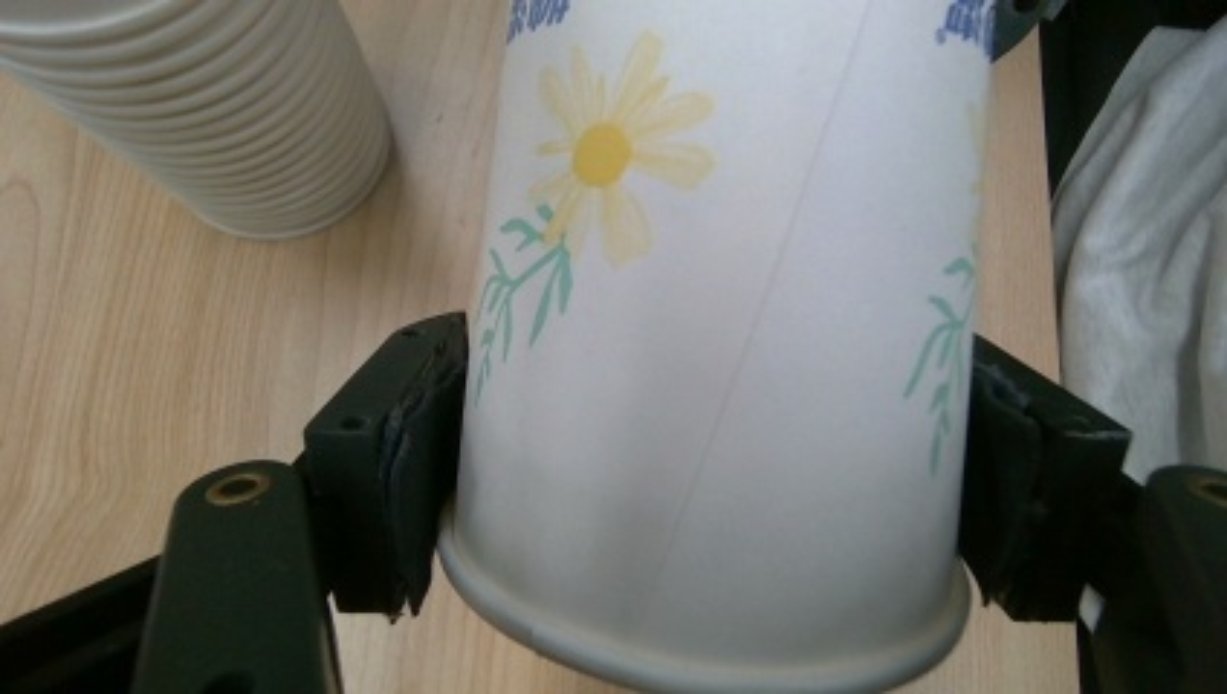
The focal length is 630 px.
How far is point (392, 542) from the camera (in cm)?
6.5
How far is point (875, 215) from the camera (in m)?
0.06
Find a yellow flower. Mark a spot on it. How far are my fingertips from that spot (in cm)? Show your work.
Where the fingertips would meet: pixel (669, 358), depth ≈ 11.2 cm
Yellow flower: pixel (620, 122), depth ≈ 5.5 cm
Forward = object depth - fingertip depth = 5.5 - 11.2 = -5.7 cm
Right of the fingertips ≈ -0.9 cm
Down from the fingertips ≈ -2.2 cm
Total distance = √(forward² + right² + down²) = √((-5.7)² + (-0.9)² + (-2.2)²) = 6.2 cm
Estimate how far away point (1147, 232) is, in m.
0.22
